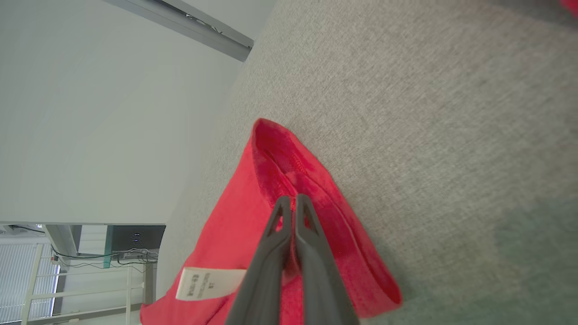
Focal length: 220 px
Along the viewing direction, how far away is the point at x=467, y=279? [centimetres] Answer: Maybe 7.8 centimetres.
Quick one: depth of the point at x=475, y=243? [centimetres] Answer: That's 7.7 centimetres.
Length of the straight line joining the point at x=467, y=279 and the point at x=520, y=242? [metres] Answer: They're about 0.021 metres apart.
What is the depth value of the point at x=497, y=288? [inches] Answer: Depth: 2.8 inches.
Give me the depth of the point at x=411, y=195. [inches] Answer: Its depth is about 3.7 inches.
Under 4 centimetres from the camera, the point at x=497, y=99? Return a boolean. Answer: False
